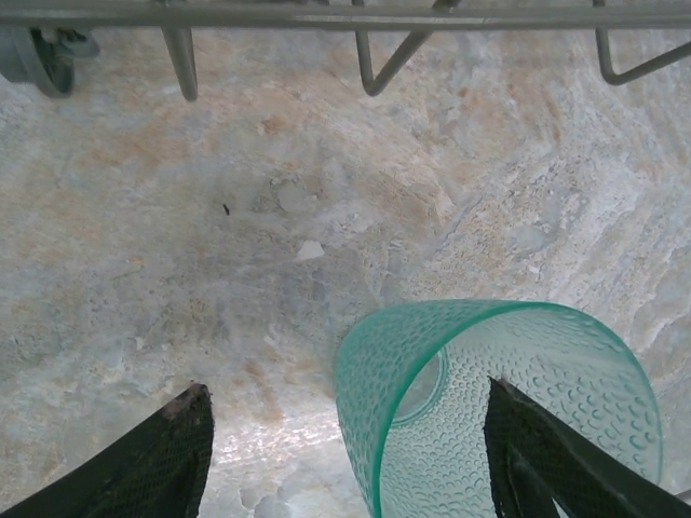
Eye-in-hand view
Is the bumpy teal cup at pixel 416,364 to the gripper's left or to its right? Hmm, right.
